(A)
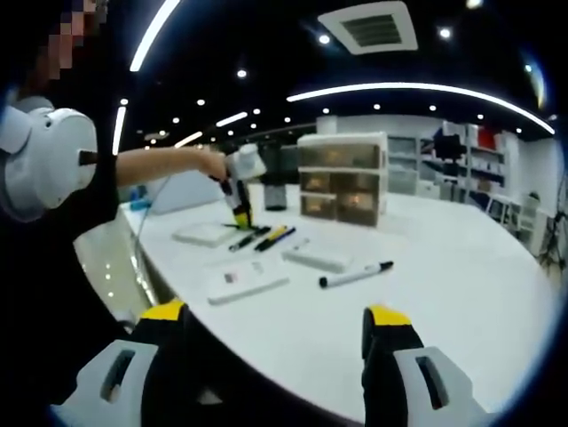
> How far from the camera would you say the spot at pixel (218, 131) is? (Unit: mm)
5376 mm
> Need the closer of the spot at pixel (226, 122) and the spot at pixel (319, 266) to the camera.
the spot at pixel (319, 266)
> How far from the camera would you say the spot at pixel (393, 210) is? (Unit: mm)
601 mm
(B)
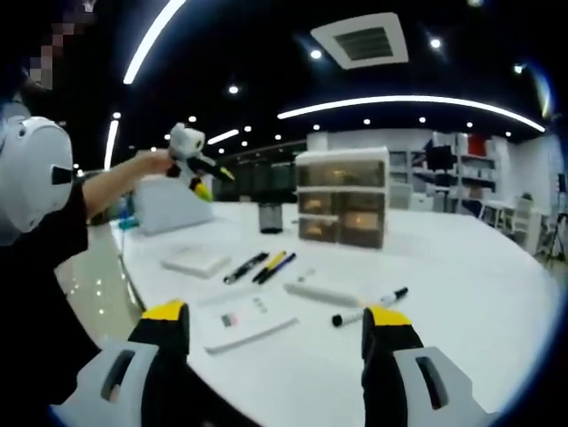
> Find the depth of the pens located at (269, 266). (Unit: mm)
352 mm
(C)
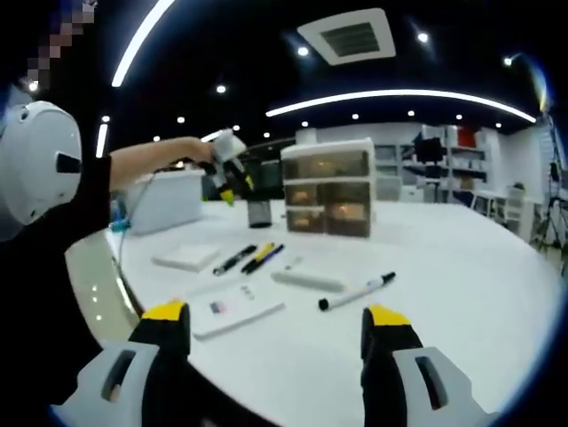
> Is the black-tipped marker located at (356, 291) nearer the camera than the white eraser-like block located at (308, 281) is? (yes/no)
yes
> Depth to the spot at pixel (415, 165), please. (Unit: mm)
3764 mm
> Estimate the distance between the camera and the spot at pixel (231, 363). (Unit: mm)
127 mm
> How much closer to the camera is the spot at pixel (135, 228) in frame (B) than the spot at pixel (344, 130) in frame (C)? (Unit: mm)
4066 mm
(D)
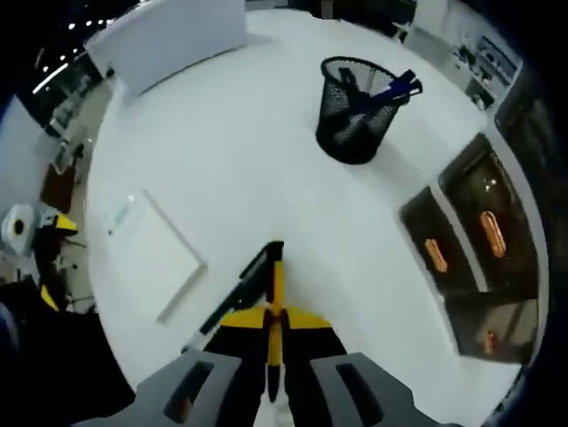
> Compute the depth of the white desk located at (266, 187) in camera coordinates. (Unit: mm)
196 mm
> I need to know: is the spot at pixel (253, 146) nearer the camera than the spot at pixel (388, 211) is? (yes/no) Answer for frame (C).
no
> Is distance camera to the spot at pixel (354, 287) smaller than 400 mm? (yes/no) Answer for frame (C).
yes
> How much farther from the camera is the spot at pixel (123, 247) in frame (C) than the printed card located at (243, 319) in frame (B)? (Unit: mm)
300 mm
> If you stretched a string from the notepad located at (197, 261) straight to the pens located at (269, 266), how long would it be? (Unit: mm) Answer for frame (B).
148 mm
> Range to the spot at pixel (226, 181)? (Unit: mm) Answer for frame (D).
202 mm
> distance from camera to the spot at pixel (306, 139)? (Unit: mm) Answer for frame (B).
5396 mm
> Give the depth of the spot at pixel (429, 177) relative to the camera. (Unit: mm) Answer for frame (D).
191 mm
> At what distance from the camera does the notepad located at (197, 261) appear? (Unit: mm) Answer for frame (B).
358 mm
